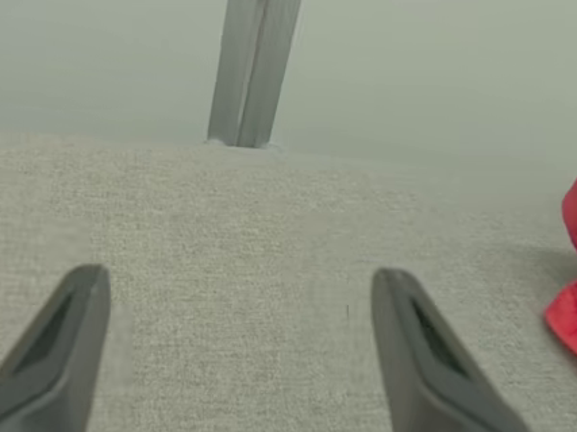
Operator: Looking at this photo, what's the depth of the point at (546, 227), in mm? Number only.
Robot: 427
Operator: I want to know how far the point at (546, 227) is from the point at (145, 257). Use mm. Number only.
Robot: 257
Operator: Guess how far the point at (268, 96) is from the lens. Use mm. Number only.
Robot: 760
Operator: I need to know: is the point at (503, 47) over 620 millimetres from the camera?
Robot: Yes
